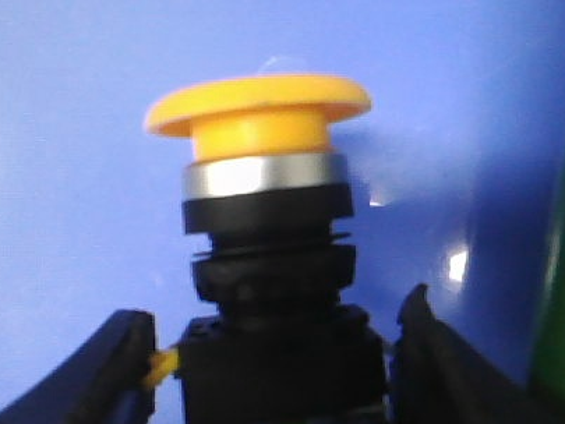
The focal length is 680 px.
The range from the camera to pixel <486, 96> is 16.1 centimetres.
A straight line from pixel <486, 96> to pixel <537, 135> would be 1.5 centimetres long.
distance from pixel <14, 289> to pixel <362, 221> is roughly 9.2 centimetres
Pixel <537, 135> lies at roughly 15.9 centimetres from the camera.
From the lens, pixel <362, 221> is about 16.6 centimetres away.
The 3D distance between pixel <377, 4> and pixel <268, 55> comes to 2.9 centimetres.
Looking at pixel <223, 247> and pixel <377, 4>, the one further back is pixel <377, 4>.
